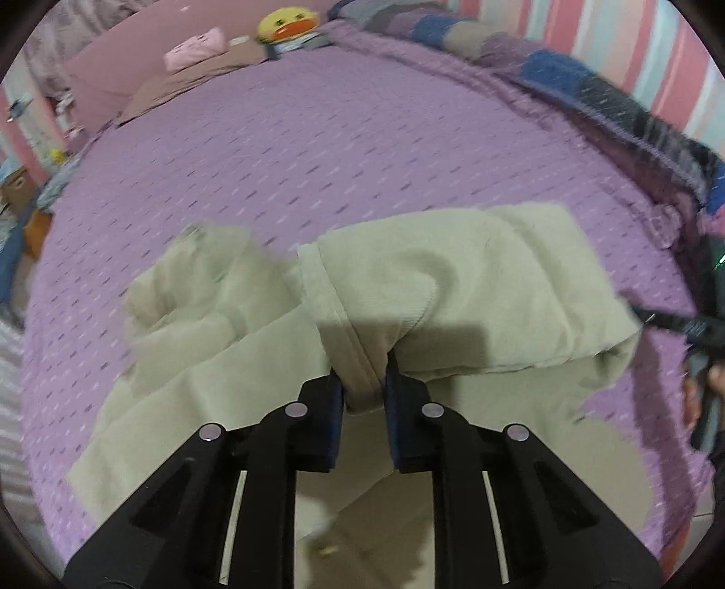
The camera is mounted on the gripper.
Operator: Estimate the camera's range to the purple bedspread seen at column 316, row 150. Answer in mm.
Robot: 445 millimetres
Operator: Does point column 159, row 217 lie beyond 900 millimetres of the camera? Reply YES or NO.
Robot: NO
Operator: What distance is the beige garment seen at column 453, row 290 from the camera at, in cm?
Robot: 13.3 centimetres
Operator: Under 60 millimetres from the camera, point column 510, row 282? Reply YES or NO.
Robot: NO
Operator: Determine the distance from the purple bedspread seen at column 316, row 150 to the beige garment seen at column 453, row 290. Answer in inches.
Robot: 16.3 inches
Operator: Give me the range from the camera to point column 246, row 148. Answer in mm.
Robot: 463 millimetres
